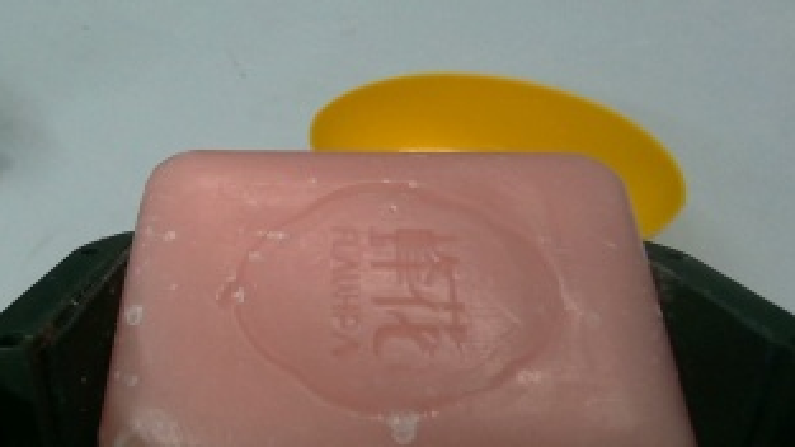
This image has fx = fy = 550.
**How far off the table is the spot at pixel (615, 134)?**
Its height is 50 mm.

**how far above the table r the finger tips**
I'd estimate 101 mm.

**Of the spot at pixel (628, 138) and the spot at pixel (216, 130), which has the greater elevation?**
The spot at pixel (628, 138) is higher.

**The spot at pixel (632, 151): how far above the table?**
Its height is 49 mm.

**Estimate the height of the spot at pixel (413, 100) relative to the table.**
Its height is 48 mm.

